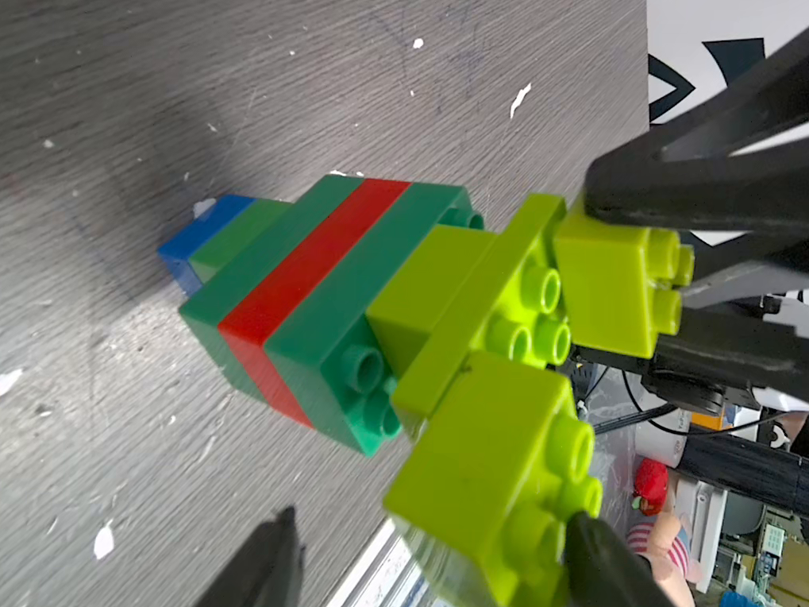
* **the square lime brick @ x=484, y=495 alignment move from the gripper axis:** right 1 centimeter, up 2 centimeters
